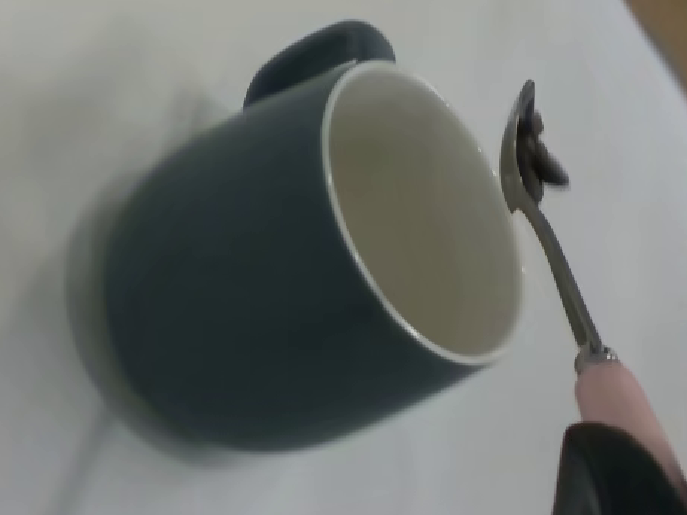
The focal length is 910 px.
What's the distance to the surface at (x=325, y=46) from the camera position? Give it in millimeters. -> 264
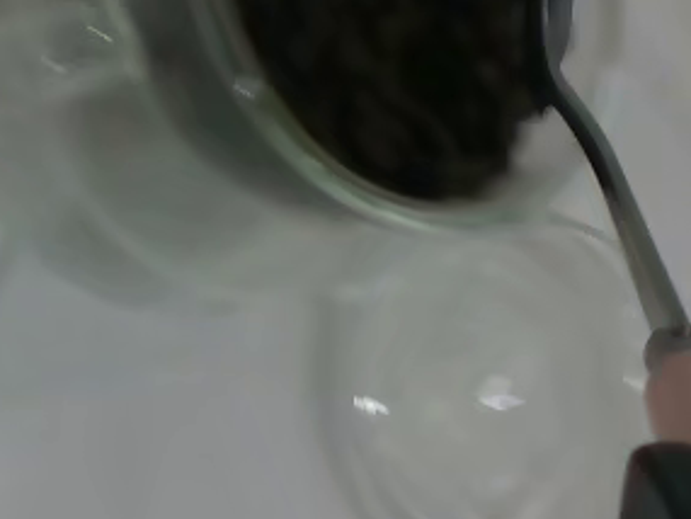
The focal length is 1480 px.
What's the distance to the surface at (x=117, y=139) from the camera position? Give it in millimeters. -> 289
